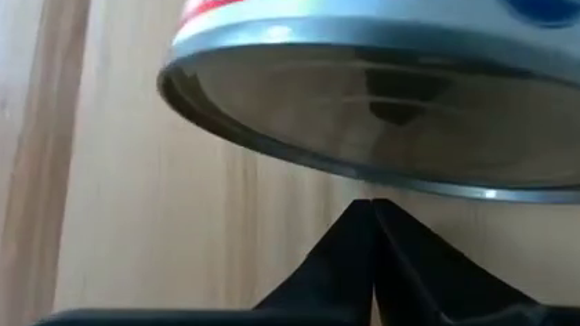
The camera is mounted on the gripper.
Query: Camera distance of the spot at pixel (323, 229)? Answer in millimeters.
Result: 121 millimeters
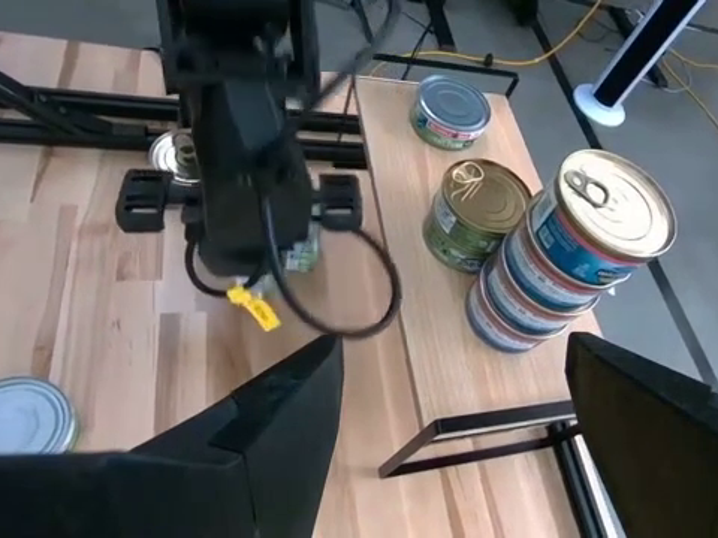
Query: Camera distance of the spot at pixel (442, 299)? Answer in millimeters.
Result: 425 millimeters
